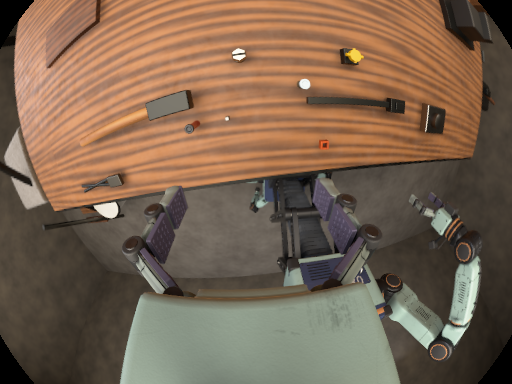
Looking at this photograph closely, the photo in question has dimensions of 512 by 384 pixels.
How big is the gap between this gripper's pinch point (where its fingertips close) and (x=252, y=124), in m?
0.430

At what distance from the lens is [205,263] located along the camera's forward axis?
2193 millimetres

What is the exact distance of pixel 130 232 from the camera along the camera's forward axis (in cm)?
186.2

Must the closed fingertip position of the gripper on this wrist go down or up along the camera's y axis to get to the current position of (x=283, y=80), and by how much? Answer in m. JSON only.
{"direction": "up", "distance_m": 0.330}

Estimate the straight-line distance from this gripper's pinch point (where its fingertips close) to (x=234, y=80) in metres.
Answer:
0.446

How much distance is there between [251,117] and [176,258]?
2.258 meters

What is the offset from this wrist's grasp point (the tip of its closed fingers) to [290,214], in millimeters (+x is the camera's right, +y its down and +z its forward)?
(134, 83, 507)

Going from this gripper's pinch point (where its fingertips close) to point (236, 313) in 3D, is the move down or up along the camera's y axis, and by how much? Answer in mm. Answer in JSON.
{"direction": "down", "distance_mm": 33}

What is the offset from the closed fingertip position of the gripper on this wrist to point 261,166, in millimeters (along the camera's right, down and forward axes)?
(24, -87, 454)

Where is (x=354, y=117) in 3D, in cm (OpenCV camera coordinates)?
(33.9, -25.7, 50.6)

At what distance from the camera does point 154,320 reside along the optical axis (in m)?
0.036

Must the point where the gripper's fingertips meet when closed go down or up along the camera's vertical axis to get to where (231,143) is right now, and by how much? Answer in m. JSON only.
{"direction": "up", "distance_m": 0.155}

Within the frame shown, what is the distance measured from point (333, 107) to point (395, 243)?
3.087m

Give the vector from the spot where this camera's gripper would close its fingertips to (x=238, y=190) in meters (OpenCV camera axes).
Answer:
(-0.155, -0.014, 1.469)

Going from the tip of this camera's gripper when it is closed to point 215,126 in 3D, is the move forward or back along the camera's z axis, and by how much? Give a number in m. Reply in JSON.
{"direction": "forward", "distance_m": 0.372}

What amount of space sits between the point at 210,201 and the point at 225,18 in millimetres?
1497

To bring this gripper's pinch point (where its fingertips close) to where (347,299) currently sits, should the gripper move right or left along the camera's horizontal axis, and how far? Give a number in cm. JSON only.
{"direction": "right", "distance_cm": 3.3}

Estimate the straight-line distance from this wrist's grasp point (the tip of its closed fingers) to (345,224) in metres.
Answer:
0.077

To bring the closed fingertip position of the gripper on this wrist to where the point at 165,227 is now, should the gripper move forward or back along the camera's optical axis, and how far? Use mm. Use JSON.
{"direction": "back", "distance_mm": 39}

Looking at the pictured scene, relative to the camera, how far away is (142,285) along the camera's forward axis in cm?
225.2
